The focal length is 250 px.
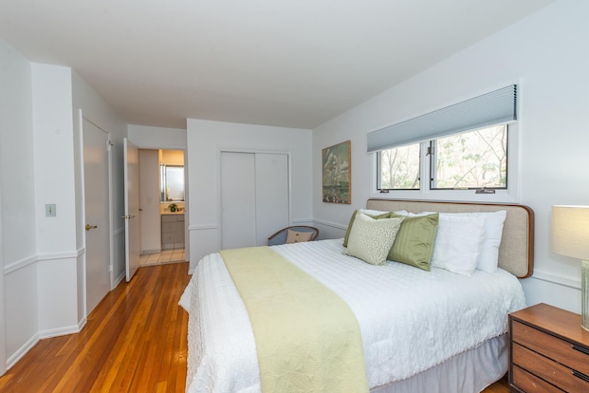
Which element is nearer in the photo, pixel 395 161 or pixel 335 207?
pixel 395 161

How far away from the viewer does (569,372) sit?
3.88ft

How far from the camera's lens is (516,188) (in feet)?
5.81

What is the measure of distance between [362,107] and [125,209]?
3.43m

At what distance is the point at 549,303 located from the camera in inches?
64.4

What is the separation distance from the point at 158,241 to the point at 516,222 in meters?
5.64

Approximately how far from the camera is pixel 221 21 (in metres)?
1.62

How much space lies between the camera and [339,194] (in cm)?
371

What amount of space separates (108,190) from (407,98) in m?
3.72

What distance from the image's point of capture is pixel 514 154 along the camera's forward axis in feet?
5.85

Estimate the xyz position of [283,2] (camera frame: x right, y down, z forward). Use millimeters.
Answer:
(-69, -1153, 1470)

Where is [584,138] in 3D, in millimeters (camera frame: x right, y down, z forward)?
(1679, -338, 1465)

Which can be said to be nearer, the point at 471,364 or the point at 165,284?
the point at 471,364

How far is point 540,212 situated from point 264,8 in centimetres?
219

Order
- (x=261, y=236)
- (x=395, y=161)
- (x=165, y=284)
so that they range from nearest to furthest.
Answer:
(x=395, y=161) → (x=165, y=284) → (x=261, y=236)

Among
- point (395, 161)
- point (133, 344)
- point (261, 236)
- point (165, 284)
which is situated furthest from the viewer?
point (261, 236)

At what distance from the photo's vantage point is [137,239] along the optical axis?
4034 millimetres

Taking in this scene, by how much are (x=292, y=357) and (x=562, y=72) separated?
2.23m

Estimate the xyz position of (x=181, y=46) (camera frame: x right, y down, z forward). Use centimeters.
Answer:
(-87, -115, 190)

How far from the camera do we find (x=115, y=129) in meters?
3.42

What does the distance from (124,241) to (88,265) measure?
1290mm

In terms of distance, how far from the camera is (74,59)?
207 centimetres

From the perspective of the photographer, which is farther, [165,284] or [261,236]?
[261,236]
